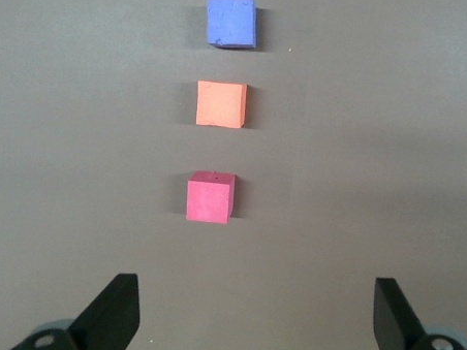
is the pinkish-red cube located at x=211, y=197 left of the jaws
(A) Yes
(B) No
(A) Yes
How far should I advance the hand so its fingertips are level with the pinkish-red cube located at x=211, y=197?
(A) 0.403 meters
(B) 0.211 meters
(A) 0.403 meters
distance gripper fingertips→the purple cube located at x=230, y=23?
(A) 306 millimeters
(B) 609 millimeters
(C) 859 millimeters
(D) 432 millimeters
(D) 432 millimeters
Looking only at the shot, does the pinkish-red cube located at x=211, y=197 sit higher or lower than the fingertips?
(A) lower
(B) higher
(B) higher
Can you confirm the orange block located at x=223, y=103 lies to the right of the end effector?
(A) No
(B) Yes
(A) No
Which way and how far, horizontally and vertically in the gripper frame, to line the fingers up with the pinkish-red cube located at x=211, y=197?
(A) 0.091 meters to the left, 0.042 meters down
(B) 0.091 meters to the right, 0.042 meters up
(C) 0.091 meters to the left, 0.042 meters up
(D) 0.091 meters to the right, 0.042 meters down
(A) 0.091 meters to the left, 0.042 meters down
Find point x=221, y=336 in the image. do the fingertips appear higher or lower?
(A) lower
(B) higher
(B) higher
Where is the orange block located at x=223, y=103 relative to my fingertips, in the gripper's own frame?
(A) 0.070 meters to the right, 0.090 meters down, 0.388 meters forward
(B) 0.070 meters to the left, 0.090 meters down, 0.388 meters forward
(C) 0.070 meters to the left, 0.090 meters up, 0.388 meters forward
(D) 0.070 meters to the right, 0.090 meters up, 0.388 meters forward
(C) 0.070 meters to the left, 0.090 meters up, 0.388 meters forward
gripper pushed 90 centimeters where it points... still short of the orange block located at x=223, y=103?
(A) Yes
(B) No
(B) No
